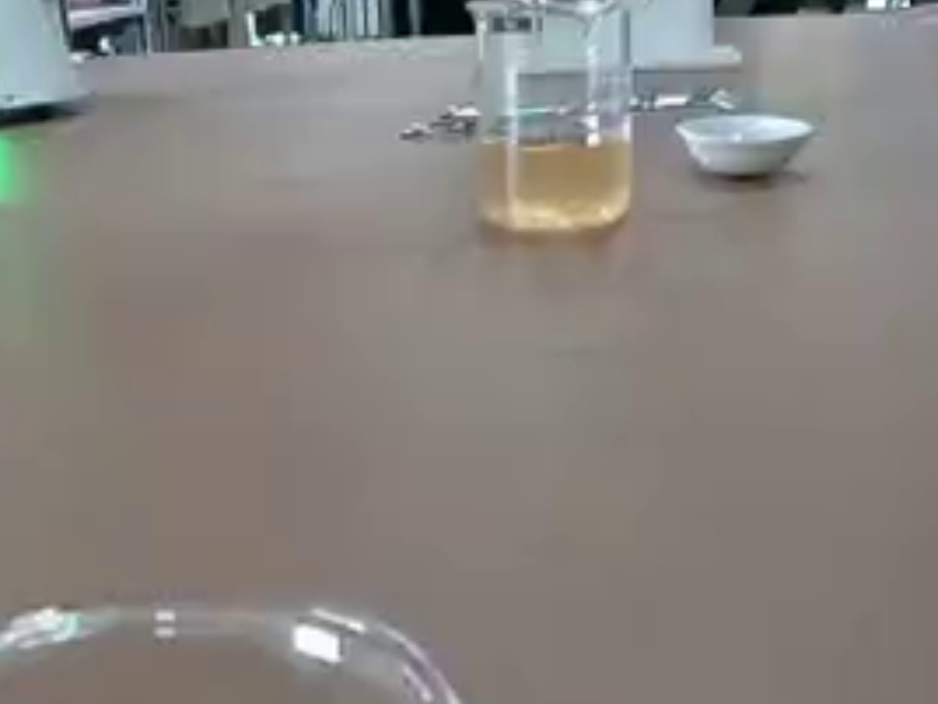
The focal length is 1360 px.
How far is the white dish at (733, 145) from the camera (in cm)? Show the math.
True size ≈ 5.8 cm
Opposite edges: (687, 145), (803, 145)
Apparent size = 803 - 687 = 116 px
Depth = focal length × true size / apparent size = 1360 × 5.8 / 116 = 68.0 cm
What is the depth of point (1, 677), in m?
0.134
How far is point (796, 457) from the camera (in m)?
0.352
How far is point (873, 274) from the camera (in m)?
0.518
